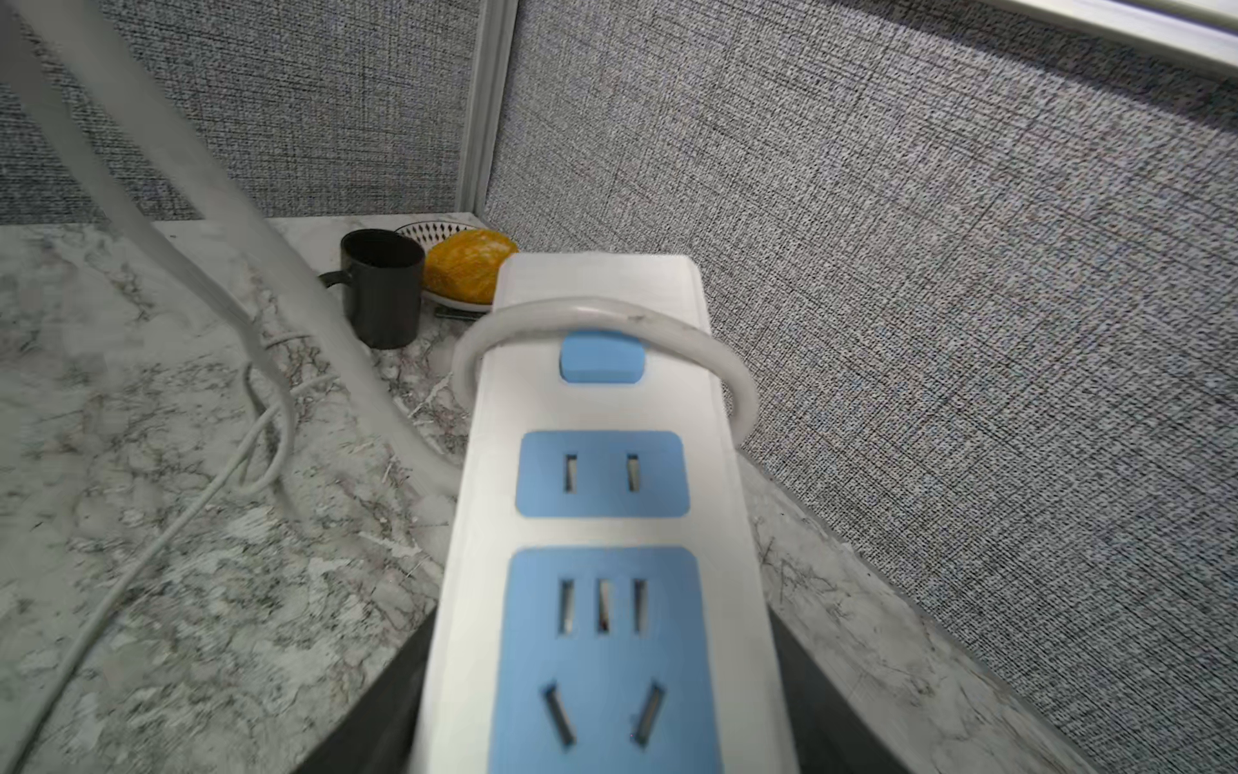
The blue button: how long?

20 millimeters.

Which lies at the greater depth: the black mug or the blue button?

The black mug.

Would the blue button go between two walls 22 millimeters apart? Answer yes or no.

Yes.

